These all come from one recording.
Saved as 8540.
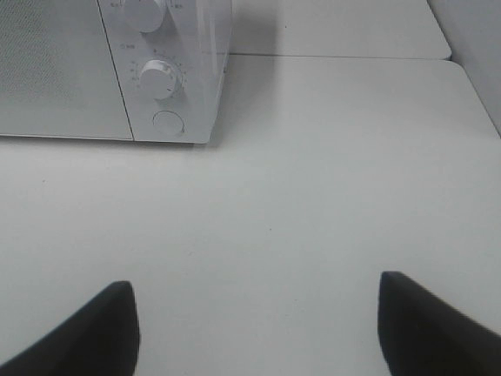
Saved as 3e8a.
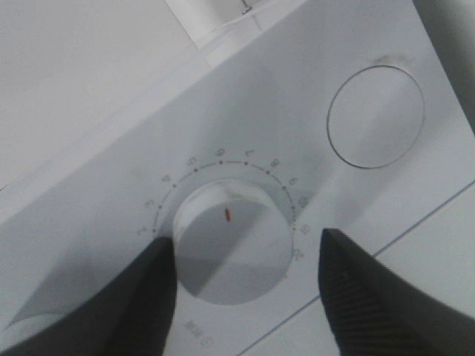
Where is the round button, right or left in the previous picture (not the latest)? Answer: Left
